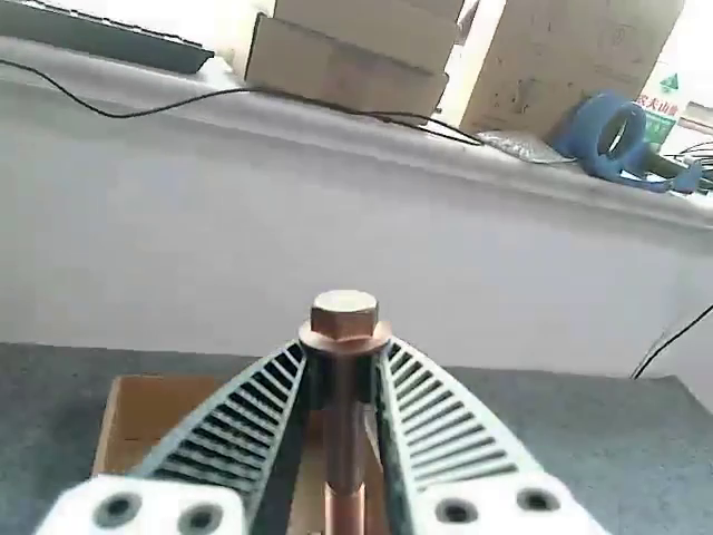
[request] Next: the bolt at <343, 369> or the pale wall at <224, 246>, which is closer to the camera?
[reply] the bolt
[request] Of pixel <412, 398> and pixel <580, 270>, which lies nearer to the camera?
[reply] pixel <412, 398>
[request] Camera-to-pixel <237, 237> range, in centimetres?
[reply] approx. 45.7 centimetres
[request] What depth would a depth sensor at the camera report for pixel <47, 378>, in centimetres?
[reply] approx. 40.5 centimetres
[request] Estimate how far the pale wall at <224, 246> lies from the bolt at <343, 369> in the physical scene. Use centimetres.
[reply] approx. 36.5 centimetres
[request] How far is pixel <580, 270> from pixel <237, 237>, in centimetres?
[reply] approx. 39.6 centimetres
